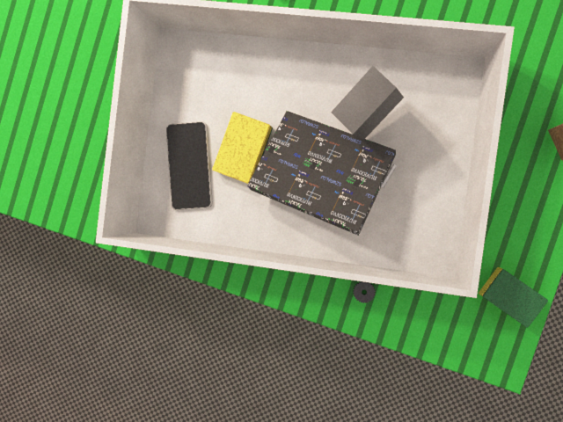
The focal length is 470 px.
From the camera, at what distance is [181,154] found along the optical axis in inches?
34.08

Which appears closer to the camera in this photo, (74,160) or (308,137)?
(308,137)

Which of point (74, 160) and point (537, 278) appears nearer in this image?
point (537, 278)

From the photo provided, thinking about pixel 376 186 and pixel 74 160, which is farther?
pixel 74 160

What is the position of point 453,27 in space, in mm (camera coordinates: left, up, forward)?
(-253, 270, 681)

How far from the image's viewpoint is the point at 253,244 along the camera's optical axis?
85.5cm

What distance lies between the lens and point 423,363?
165.7cm

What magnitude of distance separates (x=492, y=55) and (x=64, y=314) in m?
1.762

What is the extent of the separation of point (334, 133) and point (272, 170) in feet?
0.402

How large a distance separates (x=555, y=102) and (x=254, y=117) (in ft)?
1.693

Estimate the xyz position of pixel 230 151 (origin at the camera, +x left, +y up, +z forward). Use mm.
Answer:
(88, 104, 831)

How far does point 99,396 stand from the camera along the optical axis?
6.095ft

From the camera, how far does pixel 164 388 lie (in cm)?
181.5

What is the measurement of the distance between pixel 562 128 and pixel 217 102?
0.580m

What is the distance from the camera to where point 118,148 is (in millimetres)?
788

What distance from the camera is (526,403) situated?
1.601 m

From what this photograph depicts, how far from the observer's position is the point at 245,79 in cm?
85.2
